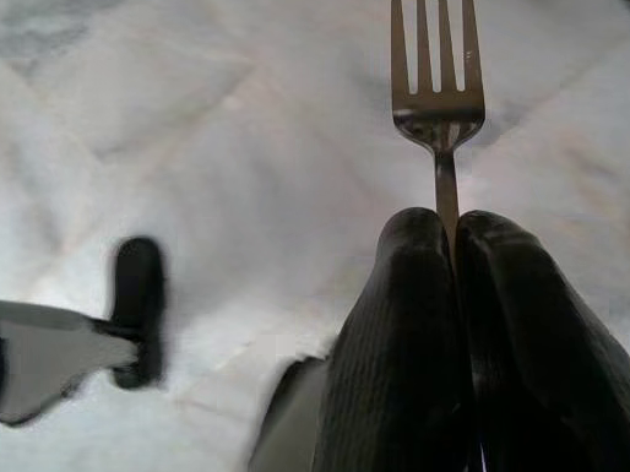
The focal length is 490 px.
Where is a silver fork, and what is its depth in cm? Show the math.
Position in the image: (440, 118)
Endpoints: (393, 119), (484, 110)
Size in pixels = sqrt((484 - 393)^2 + (119 - 110)^2) = 91 px
True size ≈ 2.3 cm
Depth = focal length * true size / size in pixels = 490 * 2.3 / 91 = 12.4 cm
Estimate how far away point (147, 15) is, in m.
0.659
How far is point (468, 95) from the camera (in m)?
0.123
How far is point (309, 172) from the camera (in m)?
0.642
